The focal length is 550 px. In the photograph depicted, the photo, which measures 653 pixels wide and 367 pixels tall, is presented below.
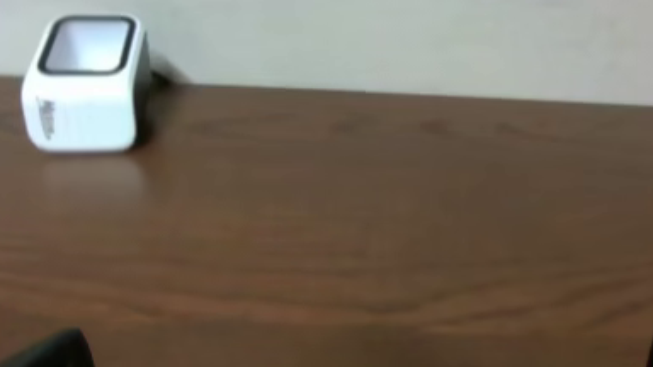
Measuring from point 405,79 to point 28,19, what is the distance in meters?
0.399

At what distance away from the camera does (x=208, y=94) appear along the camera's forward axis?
601 mm

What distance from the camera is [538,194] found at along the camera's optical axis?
44.9 centimetres

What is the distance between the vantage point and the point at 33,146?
1.635 ft

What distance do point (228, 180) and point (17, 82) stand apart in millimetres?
319

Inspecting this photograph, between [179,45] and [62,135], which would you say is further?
[179,45]

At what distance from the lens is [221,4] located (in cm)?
56.5

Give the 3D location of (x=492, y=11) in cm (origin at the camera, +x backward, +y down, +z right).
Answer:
(-55.8, -17.9, 17.2)

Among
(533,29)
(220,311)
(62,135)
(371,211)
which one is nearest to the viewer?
(220,311)

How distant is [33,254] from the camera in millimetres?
376

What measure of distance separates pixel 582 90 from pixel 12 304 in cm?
57.1

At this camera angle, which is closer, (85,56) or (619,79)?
(85,56)

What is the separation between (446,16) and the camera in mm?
563

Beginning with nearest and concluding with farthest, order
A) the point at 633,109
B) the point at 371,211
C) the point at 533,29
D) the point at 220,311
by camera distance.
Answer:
the point at 220,311, the point at 371,211, the point at 533,29, the point at 633,109

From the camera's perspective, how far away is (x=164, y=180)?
1.490ft

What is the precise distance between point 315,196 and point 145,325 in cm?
16.7

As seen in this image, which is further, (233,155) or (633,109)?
(633,109)

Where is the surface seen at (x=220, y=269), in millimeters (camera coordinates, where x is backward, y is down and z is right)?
(-365, 56, -68)

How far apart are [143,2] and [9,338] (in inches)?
14.57

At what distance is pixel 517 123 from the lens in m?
0.567

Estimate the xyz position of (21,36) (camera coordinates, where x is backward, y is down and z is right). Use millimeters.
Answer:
(-593, -155, -319)

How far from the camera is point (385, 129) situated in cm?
54.3

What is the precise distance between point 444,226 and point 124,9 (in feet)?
1.298
